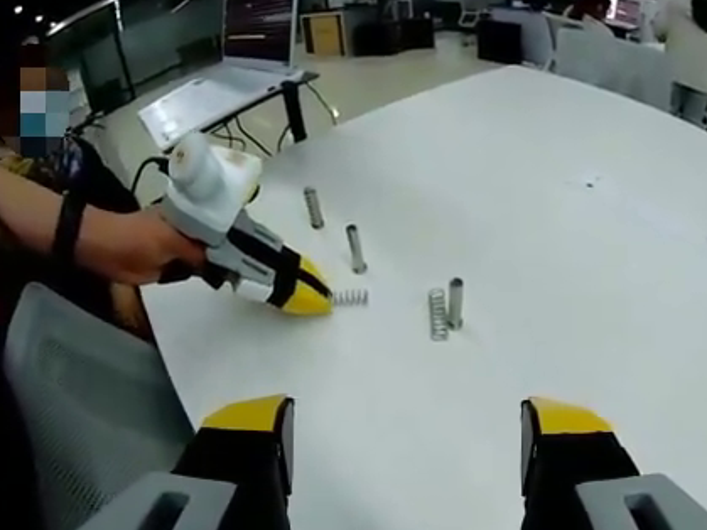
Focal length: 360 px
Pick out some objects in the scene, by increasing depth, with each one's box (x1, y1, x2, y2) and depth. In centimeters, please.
- metal pin: [447, 277, 464, 331]; 29.0 cm
- metal spring: [429, 289, 449, 341]; 34.3 cm
- metal spring: [331, 289, 368, 306]; 36.4 cm
- metal pin: [304, 187, 324, 230]; 42.7 cm
- wooden cabinet: [302, 12, 348, 56]; 437.8 cm

